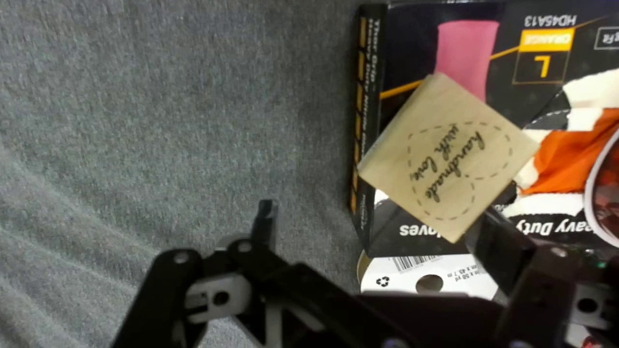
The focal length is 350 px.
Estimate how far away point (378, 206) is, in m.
0.187
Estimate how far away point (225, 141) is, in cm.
23.1
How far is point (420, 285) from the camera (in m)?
0.261
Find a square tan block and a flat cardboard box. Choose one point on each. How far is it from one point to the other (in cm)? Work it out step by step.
Square tan block: pixel (445, 154), depth ≈ 15.4 cm
Flat cardboard box: pixel (512, 98), depth ≈ 16.2 cm
Gap across the image ≈ 4.3 cm
Depth gap = 16.2 - 15.4 = 0.8 cm
Straight-line distance = √(gap across the image² + depth gap²) = √(4.3² + 0.8²) = 4.4 cm
